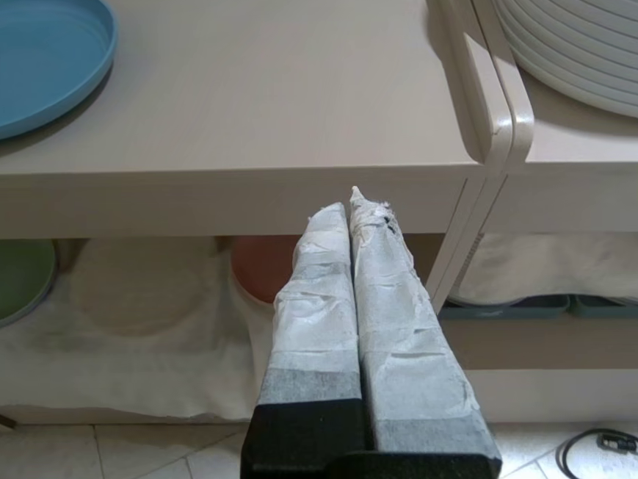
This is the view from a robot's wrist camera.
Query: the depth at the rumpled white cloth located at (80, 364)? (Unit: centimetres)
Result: 72 centimetres
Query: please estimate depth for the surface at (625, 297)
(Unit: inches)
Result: 31 inches
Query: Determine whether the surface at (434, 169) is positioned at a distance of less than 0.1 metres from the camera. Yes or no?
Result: no
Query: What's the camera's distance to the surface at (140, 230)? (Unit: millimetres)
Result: 405 millimetres
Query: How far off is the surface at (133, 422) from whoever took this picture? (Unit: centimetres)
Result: 105 centimetres
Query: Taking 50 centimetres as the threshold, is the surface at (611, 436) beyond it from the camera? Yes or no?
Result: yes
